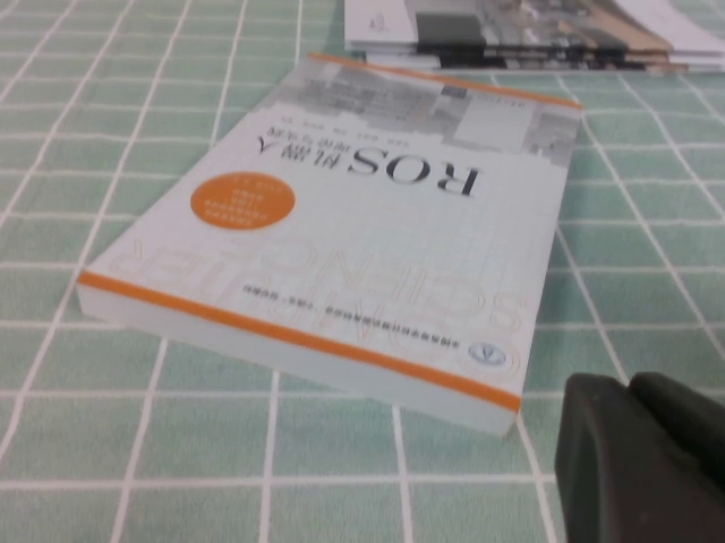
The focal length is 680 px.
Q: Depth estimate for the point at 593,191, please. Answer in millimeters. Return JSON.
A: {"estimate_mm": 393}
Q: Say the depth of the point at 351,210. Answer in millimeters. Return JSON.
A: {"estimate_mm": 339}
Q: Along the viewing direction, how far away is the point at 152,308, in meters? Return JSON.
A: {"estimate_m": 0.286}
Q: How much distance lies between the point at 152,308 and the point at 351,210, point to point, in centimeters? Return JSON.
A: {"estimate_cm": 10.8}
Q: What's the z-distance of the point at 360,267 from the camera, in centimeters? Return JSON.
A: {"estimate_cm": 30.6}
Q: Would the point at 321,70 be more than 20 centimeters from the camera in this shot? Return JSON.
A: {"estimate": true}
